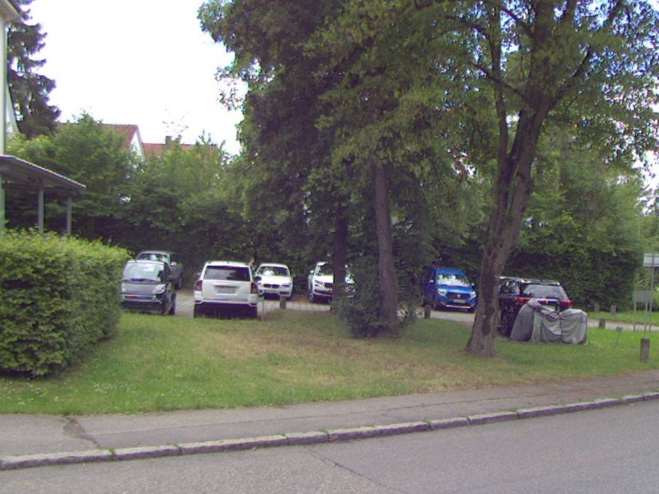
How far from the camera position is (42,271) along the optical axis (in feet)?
30.4

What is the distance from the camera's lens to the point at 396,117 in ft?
43.7

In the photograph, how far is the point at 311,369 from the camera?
11.6 m

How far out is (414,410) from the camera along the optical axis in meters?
9.07

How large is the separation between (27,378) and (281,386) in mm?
3217

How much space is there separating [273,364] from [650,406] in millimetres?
5665

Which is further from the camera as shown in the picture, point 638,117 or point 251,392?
point 638,117

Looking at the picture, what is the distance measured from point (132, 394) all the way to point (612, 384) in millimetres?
7794

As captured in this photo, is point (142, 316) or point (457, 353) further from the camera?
point (142, 316)

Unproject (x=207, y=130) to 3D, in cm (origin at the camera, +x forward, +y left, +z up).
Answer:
(3514, 565, 514)

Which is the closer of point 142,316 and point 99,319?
point 99,319

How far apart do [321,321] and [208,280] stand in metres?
3.23

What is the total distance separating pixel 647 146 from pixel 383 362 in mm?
6423

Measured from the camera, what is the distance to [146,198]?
34.4m

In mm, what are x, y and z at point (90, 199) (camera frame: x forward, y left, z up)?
(34330, 10826, 2040)

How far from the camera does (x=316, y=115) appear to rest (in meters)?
14.5

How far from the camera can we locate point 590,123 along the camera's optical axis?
48.1ft

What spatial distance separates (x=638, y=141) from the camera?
45.4 ft

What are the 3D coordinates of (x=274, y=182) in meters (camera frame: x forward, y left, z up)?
(21.25, 1.53, 1.75)

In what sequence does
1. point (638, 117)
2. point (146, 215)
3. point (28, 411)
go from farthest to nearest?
point (146, 215), point (638, 117), point (28, 411)

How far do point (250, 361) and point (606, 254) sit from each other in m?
27.4

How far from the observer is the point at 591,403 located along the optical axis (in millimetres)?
10667

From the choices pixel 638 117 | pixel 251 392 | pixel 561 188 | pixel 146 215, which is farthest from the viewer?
pixel 561 188
